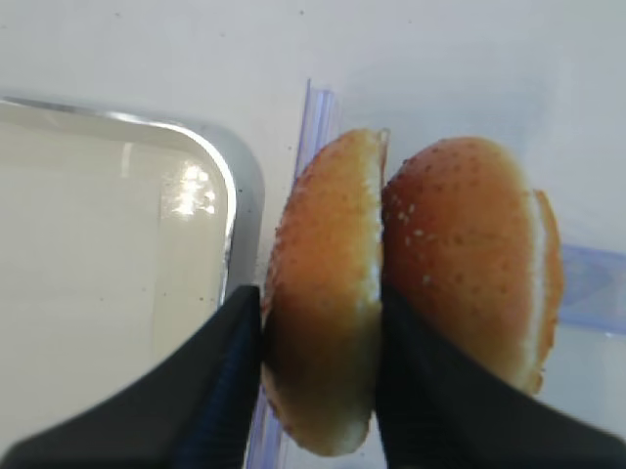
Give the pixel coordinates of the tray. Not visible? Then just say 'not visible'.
x=231, y=196
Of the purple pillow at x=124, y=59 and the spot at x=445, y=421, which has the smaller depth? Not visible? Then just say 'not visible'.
not visible
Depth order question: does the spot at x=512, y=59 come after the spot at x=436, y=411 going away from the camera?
Yes.
